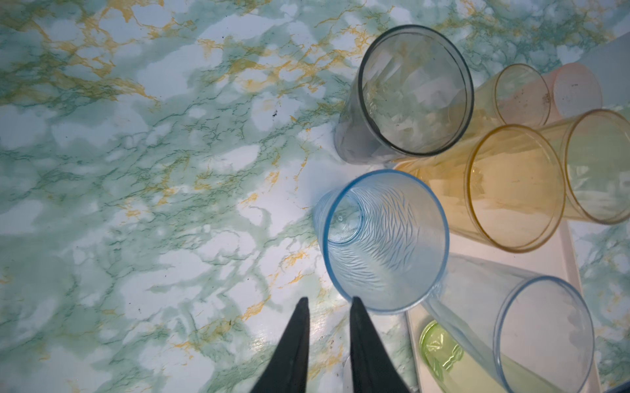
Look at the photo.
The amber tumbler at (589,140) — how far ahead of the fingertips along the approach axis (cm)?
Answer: 12 centimetres
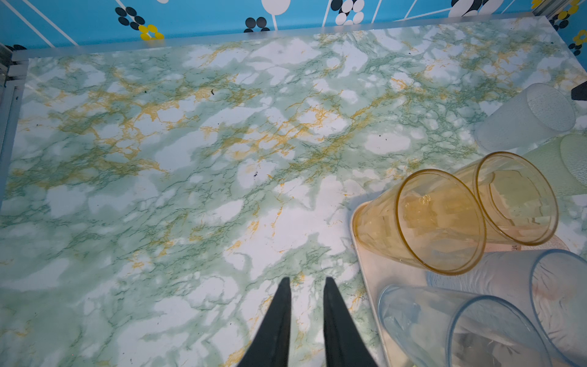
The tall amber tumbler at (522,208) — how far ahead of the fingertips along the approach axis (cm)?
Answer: 11 centimetres
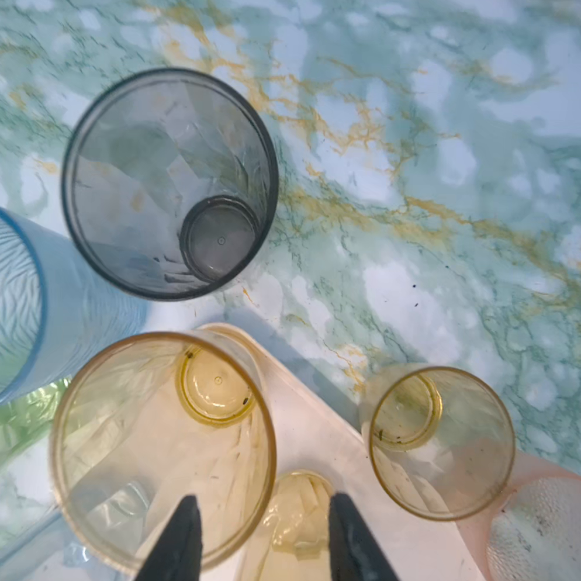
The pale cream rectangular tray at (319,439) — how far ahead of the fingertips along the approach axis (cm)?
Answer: 14 centimetres
